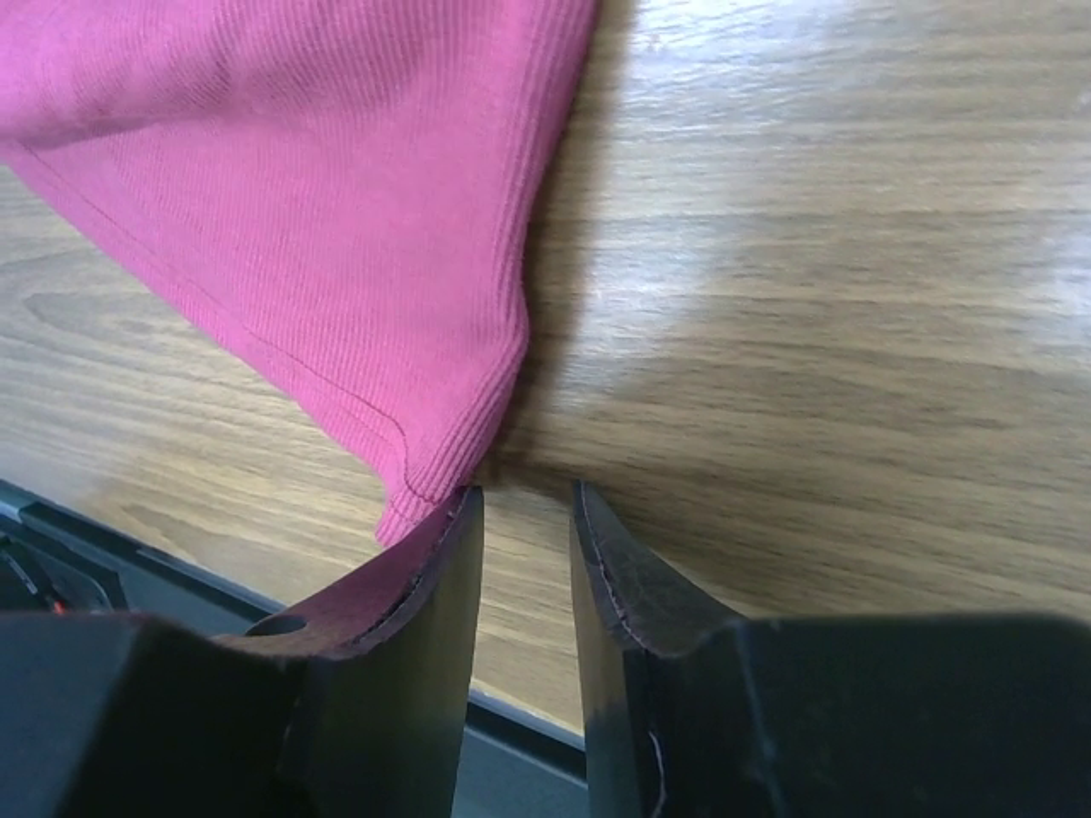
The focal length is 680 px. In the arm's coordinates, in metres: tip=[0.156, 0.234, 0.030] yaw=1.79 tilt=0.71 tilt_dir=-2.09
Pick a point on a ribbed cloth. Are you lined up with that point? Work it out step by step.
Ribbed cloth: at (312, 171)
Where the gripper would land if lowered straight down: (544, 485)
Offset right in the image ≈ -0.053 m
Offset up in the image ≈ 0.068 m
Image right, in the arm's axes = (cos(yaw), sin(yaw)) = (cos(1.79), sin(1.79)) = (-0.217, 0.976)
Image up, in the arm's axes = (-sin(yaw), cos(yaw)) = (-0.976, -0.217)
Move = offset right × image right + offset up × image up = -0.053 × (-0.217, 0.976) + 0.068 × (-0.976, -0.217) = (-0.055, -0.066) m
New position = tip + move = (0.156, 0.234) + (-0.055, -0.066) = (0.101, 0.168) m
Length of the move = √((-0.055)² + (-0.066)²) = 0.086 m
Lined up (within 0.02 m)? 0.086 ≥ 0.02, so no
